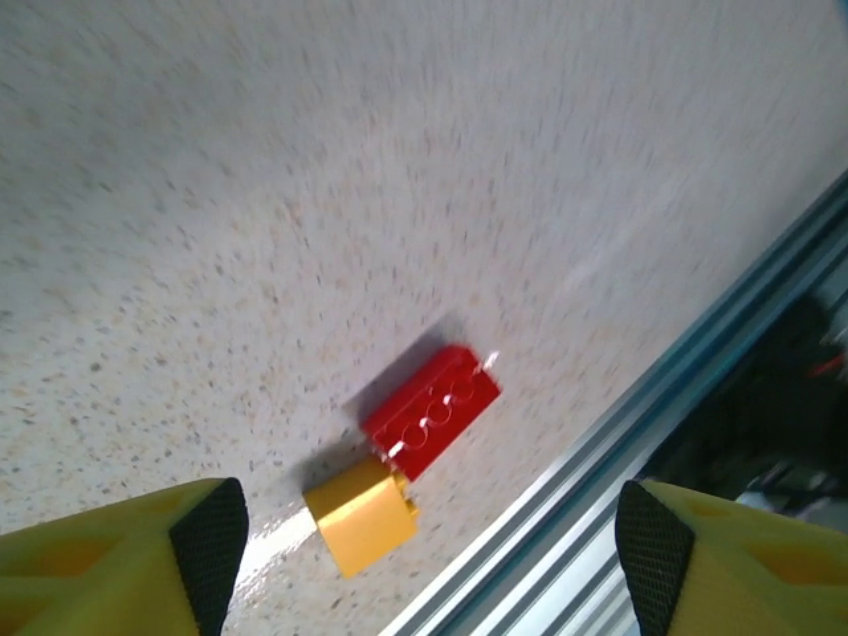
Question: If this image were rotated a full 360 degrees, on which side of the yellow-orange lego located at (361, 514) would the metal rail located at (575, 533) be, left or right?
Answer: Right.

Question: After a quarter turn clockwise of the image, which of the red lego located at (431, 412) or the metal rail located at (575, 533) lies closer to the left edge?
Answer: The metal rail.

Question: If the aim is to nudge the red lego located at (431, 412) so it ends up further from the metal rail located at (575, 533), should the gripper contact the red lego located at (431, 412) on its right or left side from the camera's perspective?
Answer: Right.

